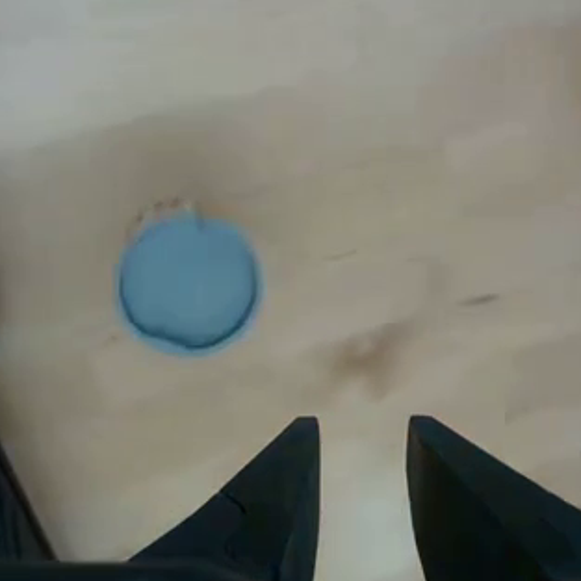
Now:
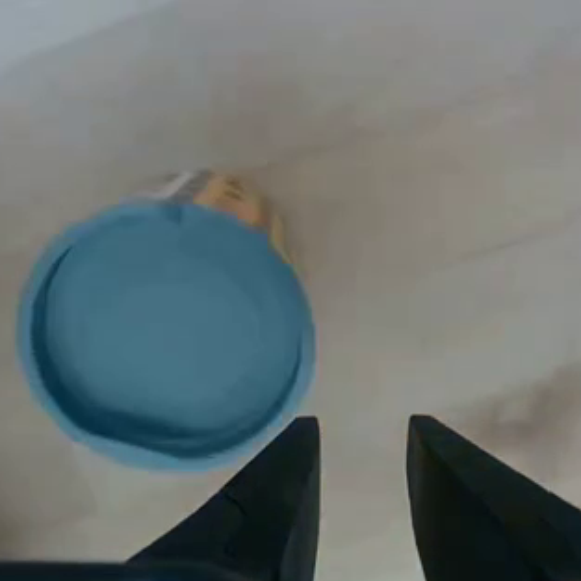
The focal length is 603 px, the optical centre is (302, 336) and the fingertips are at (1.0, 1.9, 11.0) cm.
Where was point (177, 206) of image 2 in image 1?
[194, 218]
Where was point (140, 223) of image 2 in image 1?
[176, 225]
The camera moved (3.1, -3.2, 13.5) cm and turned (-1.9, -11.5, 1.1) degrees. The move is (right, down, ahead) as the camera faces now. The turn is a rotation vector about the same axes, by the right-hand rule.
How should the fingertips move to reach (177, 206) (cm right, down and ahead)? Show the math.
Match in image 1: (194, 218)
Lens distortion: small
With the camera's turn undone = (194, 218) rotated by (1.9, 11.5, -1.1) degrees = (313, 200)
Disparity in x = 313 - 177 = 136 px
Pixels from centre = 313 - 302 = 11 px
Depth = (focal length × move right - pixels from centre × move ahead) / disparity = (603 × 3.1 - 11 × 13.5) / 136 = (1869.3 - 148.5) / 136 = 1720.8 / 136 = 12.7 cm
Right of the camera = (x - centre x) × depth / focal length = (177 - 302) × 12.7 / 603 = -2.6 cm
Down from the camera = (y - centre y) × depth / focal length = (206 - 336) × 12.7 / 603 = -2.7 cm
From the fingertips = (right, down, depth) - fingertips = (-2.6, -2.7, 12.7) - (1.0, 1.9, 11.0) = (-3.6, -4.6, 1.7) cm
If I closed now, would that point be between the fingertips? no
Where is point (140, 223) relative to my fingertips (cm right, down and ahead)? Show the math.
Match in image 1: (176, 225)
Lens distortion: small
With the camera's turn undone = (176, 225) rotated by (1.9, 11.5, -1.1) degrees = (296, 208)
Disparity in x = 296 - 140 = 156 px
Pixels from centre = 296 - 302 = -6 px
Depth = (focal length × move right - pixels from centre × move ahead) / disparity = (603 × 3.1 - (-6) × 13.5) / 156 = (1869.3 - (-81)) / 156 = 1950.3 / 156 = 12.5 cm
Right of the camera = (x - centre x) × depth / focal length = (140 - 302) × 12.5 / 603 = -3.4 cm
Down from the camera = (y - centre y) × depth / focal length = (223 - 336) × 12.5 / 603 = -2.3 cm
From the fingertips = (right, down, depth) - fingertips = (-3.4, -2.3, 12.5) - (1.0, 1.9, 11.0) = (-4.4, -4.2, 1.5) cm
If I closed now, would that point be between the fingertips? no
